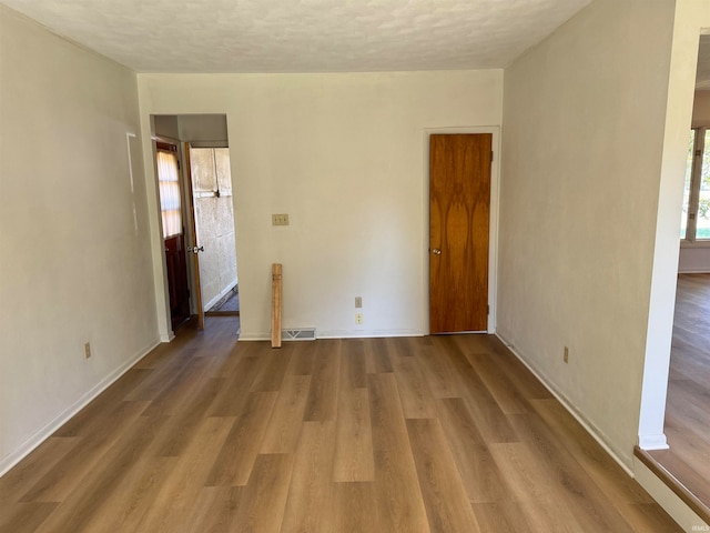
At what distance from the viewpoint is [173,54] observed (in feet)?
11.2

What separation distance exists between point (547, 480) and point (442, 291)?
2.30 metres

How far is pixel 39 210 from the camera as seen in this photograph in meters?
2.67

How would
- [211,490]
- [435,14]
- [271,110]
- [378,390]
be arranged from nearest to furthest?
1. [211,490]
2. [435,14]
3. [378,390]
4. [271,110]

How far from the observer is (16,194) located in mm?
2480

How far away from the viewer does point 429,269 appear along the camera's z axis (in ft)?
14.2

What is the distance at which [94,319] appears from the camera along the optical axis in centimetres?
327

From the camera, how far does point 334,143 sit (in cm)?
415

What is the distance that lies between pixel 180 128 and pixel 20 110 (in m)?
2.43

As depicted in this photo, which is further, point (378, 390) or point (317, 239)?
point (317, 239)

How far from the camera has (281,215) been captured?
424cm

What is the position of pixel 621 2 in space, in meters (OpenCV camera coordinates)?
(1.37, -1.35, 2.25)

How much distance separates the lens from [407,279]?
4.38 m

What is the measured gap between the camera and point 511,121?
12.7ft

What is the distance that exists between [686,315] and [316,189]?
161 inches

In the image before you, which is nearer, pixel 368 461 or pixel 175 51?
pixel 368 461

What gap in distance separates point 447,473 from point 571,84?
2472 mm

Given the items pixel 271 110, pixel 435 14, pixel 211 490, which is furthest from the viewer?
pixel 271 110

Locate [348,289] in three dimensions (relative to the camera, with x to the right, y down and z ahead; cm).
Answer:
(-6, 23, 438)

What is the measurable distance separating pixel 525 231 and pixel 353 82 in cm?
206

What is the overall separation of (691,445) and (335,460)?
1857 millimetres

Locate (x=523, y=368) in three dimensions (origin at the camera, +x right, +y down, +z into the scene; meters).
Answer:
(1.38, 0.83, 3.59)

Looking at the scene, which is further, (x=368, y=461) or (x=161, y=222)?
(x=161, y=222)
